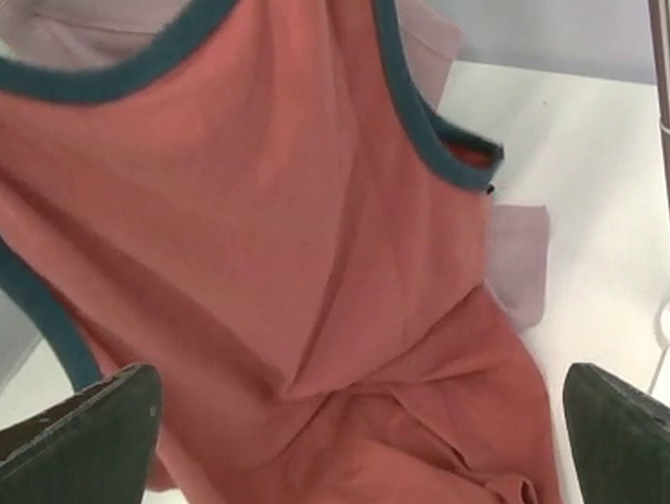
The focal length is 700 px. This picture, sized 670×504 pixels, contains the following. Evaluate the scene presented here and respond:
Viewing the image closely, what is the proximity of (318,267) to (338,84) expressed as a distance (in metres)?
0.118

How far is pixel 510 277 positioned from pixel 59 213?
1.419 feet

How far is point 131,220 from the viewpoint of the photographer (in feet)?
1.160

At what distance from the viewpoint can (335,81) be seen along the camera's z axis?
1.251ft

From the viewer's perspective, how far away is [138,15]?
45.6 cm

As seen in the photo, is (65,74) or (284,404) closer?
(65,74)

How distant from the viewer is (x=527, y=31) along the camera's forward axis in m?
0.767

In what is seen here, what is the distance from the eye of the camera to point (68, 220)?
33.8cm

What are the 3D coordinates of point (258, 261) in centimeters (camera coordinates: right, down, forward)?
(-4.4, 0.6, 41.1)

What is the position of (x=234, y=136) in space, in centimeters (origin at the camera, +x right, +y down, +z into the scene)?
(-4.8, -5.6, 34.9)

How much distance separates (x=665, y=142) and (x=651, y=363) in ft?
0.802

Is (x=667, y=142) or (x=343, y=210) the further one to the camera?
(x=343, y=210)

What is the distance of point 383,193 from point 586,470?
35.6cm

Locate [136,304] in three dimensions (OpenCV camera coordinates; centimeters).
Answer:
(-10.6, 2.9, 38.3)

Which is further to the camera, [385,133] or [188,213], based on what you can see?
[385,133]

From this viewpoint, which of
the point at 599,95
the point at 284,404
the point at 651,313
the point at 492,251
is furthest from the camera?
the point at 599,95

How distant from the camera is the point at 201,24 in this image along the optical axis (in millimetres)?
319

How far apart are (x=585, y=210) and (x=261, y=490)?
1.298ft

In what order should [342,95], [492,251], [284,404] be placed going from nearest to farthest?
[342,95] → [284,404] → [492,251]

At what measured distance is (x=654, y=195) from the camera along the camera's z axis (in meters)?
0.647

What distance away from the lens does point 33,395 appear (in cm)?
80.2

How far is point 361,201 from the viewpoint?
0.466m

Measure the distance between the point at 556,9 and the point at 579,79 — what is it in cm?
8.5
